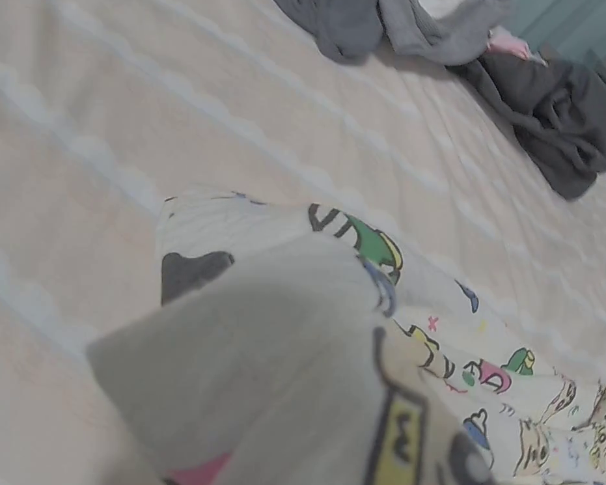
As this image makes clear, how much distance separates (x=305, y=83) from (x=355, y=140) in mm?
66

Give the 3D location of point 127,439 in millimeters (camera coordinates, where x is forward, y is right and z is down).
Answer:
(128, -73, 84)

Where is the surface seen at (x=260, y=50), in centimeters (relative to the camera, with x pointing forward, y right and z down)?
(25.6, -3.9, -16.0)

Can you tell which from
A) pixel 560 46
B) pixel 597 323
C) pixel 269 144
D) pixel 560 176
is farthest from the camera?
pixel 560 46

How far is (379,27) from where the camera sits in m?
0.30

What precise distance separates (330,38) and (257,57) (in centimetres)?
8.4

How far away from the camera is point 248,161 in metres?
0.21

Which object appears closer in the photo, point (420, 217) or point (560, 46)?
point (420, 217)

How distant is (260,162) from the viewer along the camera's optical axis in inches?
8.32

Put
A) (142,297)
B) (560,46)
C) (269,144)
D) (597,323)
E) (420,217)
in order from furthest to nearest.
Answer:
(560,46) → (597,323) → (420,217) → (269,144) → (142,297)

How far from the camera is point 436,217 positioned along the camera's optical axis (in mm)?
266

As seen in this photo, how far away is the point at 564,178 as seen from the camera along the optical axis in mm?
415

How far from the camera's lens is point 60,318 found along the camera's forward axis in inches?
5.26

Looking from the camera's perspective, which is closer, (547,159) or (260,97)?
(260,97)

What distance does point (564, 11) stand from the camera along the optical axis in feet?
3.13

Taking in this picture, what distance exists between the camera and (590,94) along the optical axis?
1.066 feet

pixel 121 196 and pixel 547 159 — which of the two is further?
pixel 547 159

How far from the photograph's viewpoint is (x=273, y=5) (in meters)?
0.29

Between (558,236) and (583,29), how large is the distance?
1439 millimetres

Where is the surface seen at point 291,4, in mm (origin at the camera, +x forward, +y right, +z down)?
(289, -17, -238)

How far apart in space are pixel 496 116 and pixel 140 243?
50.3 centimetres

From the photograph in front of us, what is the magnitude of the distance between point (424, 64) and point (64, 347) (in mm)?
474

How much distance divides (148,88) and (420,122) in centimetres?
25.6
